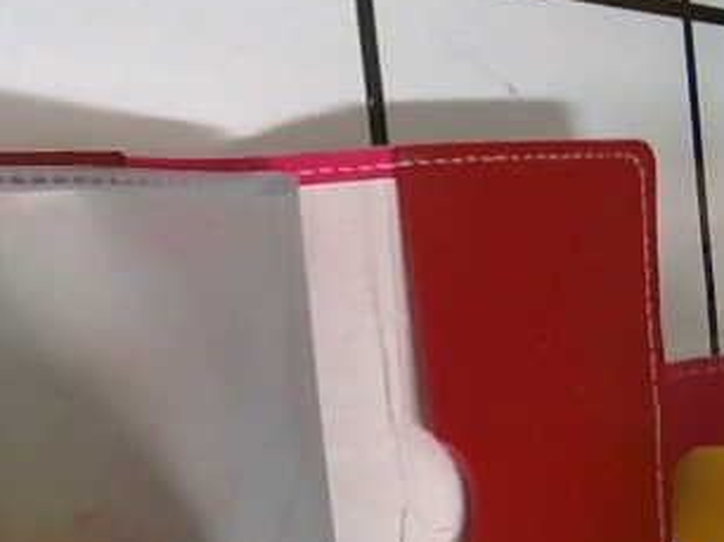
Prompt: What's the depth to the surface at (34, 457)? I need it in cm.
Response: About 8.8 centimeters.

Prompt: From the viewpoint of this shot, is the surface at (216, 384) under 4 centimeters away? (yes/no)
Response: no

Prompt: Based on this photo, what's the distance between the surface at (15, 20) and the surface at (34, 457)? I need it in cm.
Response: Just about 5.3 centimeters.

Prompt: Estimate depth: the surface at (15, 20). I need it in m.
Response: Maybe 0.109 meters.

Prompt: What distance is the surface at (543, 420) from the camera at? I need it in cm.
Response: Approximately 15.0 centimeters.

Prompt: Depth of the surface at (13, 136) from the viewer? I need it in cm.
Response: 10.7 centimeters or so.

